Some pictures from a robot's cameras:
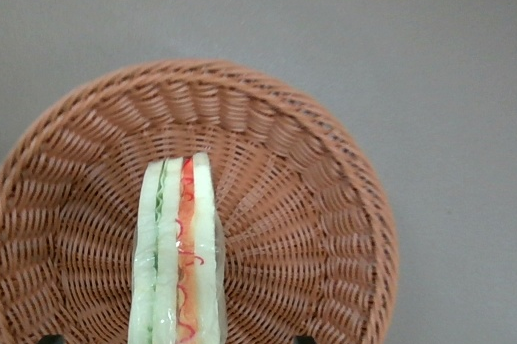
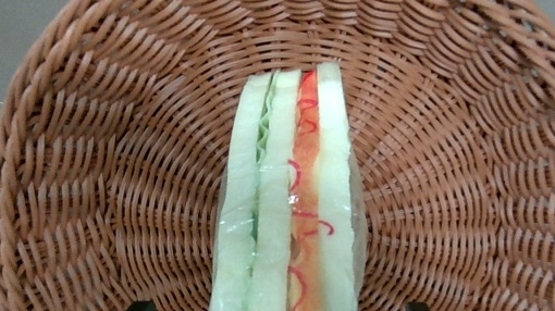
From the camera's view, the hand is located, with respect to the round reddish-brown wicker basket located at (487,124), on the left.
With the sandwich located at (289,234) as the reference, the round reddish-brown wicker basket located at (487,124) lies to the right in the picture.
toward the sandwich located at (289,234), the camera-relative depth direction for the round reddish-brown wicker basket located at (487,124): closer
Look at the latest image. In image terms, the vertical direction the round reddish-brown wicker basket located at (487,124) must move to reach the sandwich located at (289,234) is down.
